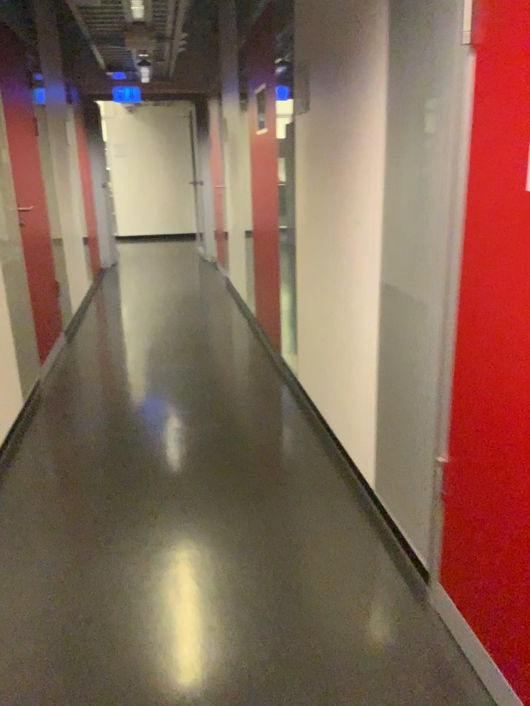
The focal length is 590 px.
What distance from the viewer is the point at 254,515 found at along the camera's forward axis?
2221mm

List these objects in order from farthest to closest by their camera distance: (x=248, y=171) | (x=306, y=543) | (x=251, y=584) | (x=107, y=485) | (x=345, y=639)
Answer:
(x=248, y=171) > (x=107, y=485) > (x=306, y=543) > (x=251, y=584) > (x=345, y=639)

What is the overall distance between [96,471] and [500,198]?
2009 mm

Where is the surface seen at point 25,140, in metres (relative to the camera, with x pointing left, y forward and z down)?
(1.44, 3.56, -1.23)

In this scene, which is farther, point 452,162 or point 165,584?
point 165,584

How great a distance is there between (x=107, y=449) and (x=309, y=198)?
1.53 metres

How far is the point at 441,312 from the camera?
154 cm

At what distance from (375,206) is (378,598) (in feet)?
4.06

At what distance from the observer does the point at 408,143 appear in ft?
5.52

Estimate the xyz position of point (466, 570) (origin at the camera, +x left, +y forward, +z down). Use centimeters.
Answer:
(-52, 152, 58)

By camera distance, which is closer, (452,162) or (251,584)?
(452,162)

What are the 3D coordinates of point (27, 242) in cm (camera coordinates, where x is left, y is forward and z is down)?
(141, 354, -61)

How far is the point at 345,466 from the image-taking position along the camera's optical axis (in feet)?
8.38

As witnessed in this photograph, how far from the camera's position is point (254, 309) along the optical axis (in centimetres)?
453

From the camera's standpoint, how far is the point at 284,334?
12.3ft

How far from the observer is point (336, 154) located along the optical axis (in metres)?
2.34

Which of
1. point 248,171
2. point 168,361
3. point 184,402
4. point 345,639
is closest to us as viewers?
point 345,639

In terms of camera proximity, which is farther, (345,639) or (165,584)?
(165,584)

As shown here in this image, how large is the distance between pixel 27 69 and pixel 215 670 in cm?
354

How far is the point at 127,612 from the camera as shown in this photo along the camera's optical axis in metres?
1.76

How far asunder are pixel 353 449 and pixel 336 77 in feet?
4.76

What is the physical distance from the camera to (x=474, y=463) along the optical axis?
1436mm

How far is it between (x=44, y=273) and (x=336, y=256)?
2288 millimetres
